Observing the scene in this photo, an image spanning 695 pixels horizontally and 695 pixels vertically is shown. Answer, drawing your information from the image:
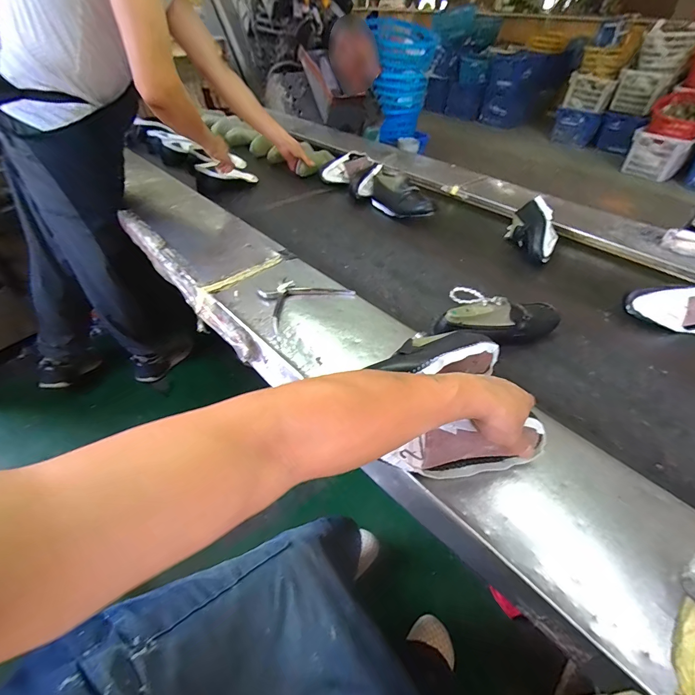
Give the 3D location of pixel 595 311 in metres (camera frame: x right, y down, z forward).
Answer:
(0.546, -0.080, 0.787)

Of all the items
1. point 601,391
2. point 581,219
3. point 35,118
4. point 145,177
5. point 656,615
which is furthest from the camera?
point 145,177

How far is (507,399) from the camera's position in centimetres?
37.9

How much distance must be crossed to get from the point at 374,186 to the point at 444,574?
118.0 cm

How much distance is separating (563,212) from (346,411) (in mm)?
1107

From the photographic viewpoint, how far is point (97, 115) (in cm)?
93.5

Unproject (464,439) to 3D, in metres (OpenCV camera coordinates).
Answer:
(0.141, 0.111, 0.430)

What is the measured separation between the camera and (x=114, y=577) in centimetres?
19.2

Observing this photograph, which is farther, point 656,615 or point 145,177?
point 145,177

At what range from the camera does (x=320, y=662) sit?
45.6cm

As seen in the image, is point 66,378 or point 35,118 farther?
point 66,378

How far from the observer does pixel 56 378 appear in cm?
136.2

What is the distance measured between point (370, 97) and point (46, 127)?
6.337 ft

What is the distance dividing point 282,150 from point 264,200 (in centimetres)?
21.4

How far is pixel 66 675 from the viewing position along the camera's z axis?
393 millimetres

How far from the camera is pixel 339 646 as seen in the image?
46.8 cm

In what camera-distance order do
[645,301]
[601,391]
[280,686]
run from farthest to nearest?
1. [645,301]
2. [601,391]
3. [280,686]

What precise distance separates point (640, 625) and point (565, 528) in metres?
0.094

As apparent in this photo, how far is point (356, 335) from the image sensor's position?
638 millimetres

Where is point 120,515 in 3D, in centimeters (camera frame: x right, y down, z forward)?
(-12.5, 9.3, 19.7)

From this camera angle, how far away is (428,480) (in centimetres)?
44.1

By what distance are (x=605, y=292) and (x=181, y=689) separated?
1048 mm

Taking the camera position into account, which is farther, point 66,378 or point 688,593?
point 66,378
